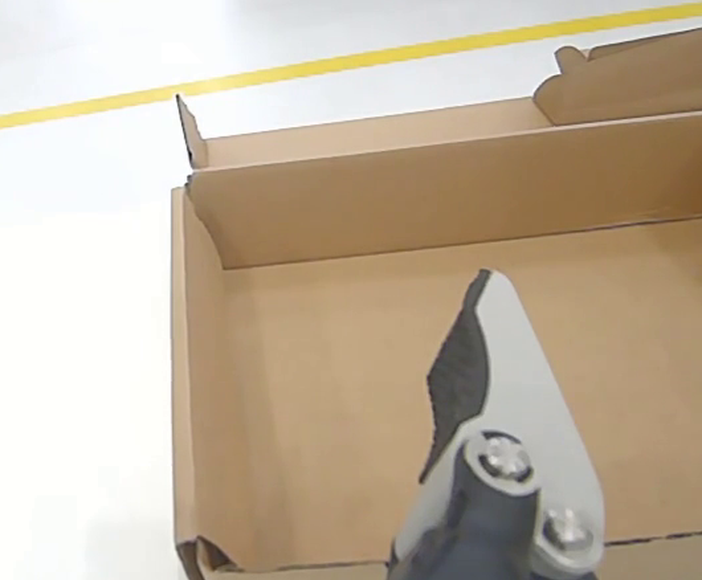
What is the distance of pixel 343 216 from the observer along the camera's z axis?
396 millimetres

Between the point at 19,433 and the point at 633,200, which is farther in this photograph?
the point at 633,200

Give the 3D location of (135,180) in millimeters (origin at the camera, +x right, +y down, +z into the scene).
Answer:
(-588, -307, 1711)

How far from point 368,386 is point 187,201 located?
5.52 inches

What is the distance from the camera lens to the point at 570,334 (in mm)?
372

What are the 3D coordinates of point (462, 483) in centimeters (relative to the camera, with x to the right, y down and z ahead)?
(1.3, 2.4, 8.9)

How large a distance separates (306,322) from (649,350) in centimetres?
16.6

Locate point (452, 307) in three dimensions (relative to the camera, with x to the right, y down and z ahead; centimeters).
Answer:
(5.3, 0.9, 38.3)

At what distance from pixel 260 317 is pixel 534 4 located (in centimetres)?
241.9

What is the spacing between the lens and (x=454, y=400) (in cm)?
11.8

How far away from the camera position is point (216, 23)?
2403mm

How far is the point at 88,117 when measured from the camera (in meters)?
1.94

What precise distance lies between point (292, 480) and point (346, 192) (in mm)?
172

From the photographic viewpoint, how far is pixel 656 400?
0.34 m

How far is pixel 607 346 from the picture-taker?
36.8 cm

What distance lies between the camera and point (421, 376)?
0.35 metres

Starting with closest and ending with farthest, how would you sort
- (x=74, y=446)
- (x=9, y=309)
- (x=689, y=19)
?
1. (x=74, y=446)
2. (x=9, y=309)
3. (x=689, y=19)

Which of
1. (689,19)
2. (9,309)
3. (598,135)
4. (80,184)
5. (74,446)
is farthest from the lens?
(689,19)

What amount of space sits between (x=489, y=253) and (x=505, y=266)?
0.043 ft

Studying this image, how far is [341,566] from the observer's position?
22.2 cm

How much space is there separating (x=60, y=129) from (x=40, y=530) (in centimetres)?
189.0

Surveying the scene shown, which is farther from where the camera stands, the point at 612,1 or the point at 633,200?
the point at 612,1
